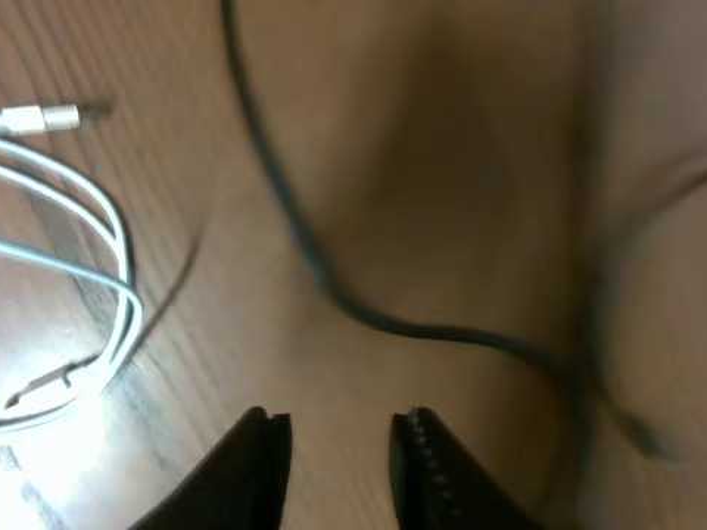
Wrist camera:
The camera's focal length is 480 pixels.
The surface at (645, 174) and the surface at (24, 420): distance (mm)? 307 mm
Estimate how far from the lens the surface at (336, 349) is. In mm, please. 211 mm
What's the z-distance of the surface at (538, 292) from the camera (mm)? 237 mm
